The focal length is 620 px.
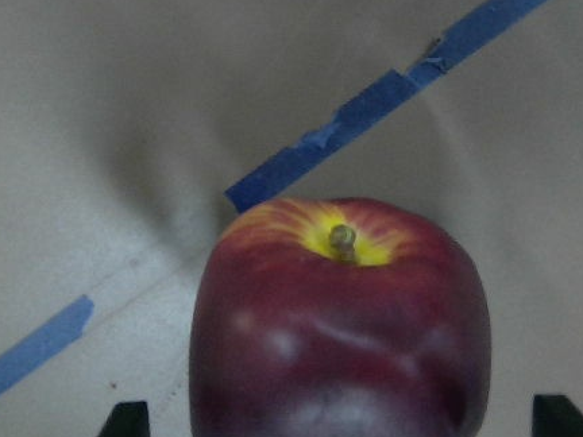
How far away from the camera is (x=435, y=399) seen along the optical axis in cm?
13.4

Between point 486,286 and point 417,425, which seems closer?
point 417,425

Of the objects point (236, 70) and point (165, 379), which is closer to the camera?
point (236, 70)

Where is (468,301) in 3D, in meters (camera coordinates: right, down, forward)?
(0.045, 0.021, 0.160)

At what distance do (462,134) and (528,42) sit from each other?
0.031 m

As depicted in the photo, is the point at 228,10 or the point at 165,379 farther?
the point at 165,379

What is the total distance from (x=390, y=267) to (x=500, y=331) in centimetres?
7.3

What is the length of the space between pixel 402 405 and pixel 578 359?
10.6 cm

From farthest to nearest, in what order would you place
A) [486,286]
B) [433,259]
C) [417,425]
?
[486,286] > [433,259] > [417,425]

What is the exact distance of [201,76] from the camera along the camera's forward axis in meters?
0.164

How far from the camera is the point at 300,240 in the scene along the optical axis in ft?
0.504

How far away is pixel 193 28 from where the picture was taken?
0.524 ft

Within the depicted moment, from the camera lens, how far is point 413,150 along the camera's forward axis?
0.581 ft

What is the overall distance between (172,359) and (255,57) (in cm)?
9.4

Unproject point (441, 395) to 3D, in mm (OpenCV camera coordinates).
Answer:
(32, 38, 135)

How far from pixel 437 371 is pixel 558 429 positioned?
2.7 cm

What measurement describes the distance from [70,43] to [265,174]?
0.201 ft

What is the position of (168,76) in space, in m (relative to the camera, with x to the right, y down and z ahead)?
(-0.033, -0.038, 0.163)

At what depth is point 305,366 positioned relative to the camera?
13.0 cm

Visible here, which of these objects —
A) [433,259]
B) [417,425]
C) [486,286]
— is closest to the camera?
[417,425]

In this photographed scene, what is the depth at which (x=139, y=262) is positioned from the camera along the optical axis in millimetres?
181

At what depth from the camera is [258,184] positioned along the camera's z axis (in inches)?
6.93

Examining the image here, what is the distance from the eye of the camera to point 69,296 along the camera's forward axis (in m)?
0.182
